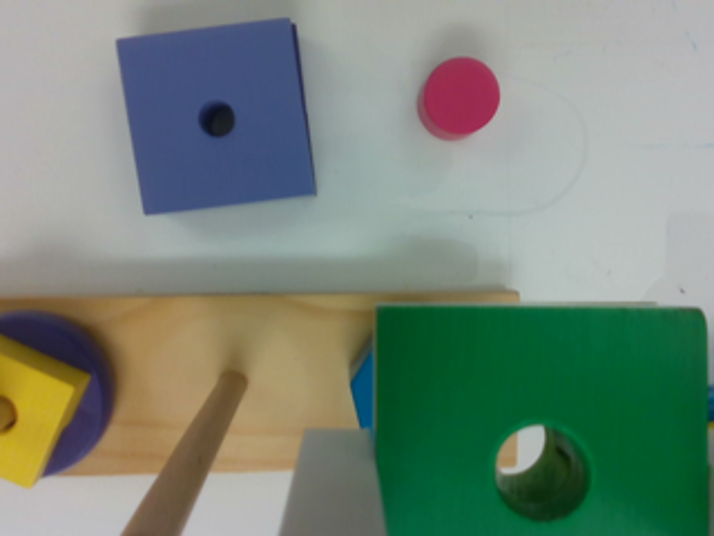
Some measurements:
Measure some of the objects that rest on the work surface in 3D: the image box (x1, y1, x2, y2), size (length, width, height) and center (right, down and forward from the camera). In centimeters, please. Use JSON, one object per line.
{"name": "blue square block", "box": [118, 20, 315, 214], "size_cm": [7.9, 7.8, 2.8], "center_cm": [-6.3, -6.9, 32.4]}

